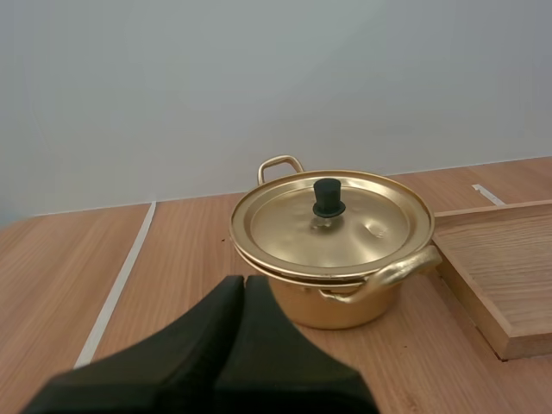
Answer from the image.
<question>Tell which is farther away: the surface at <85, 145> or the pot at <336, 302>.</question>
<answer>The surface at <85, 145> is deeper.</answer>
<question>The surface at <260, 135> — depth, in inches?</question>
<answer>About 18.0in from the camera.</answer>
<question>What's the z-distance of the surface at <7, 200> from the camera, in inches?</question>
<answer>Its depth is about 18.7in.</answer>
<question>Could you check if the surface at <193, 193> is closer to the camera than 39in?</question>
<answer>yes</answer>
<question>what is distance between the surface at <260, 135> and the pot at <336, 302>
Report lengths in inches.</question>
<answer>My estimate is 11.1in.</answer>
